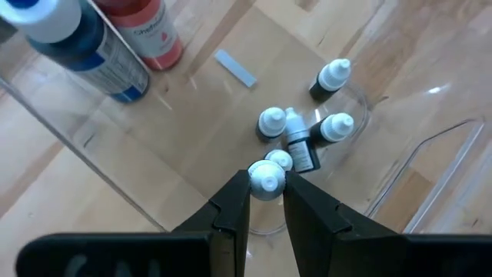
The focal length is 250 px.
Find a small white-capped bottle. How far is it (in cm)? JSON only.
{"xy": [330, 131], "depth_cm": 15.8}
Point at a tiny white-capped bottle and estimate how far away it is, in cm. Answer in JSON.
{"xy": [270, 125], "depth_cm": 15.7}
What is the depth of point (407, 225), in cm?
19.0
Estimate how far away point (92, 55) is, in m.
0.128
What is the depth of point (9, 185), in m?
0.185
